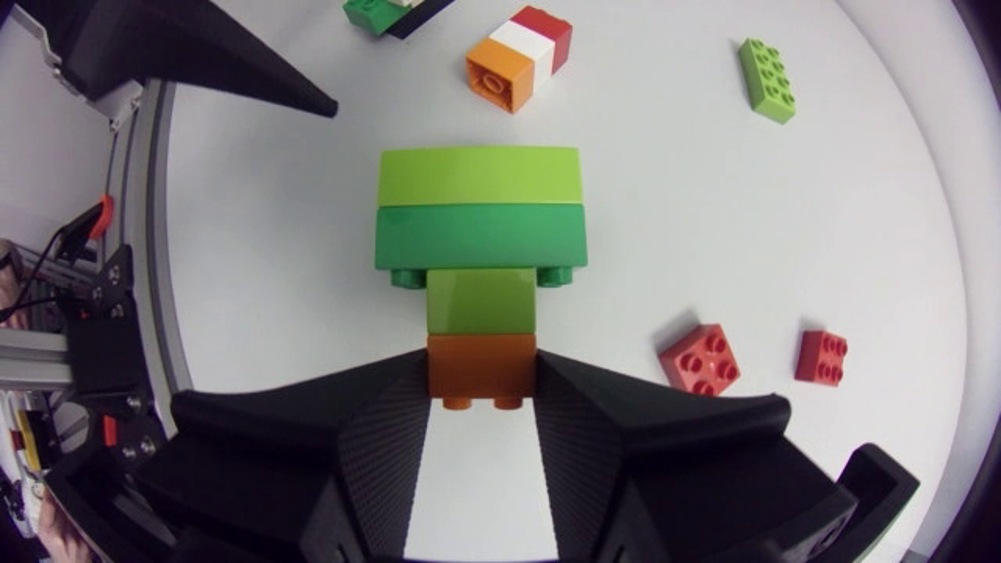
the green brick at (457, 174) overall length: 6.1 centimetres.
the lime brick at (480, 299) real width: 1.8 centimetres.
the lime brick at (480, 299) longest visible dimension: 3.0 centimetres.
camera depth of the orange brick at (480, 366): 9.9 centimetres.
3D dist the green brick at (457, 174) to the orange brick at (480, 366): 5.7 centimetres.
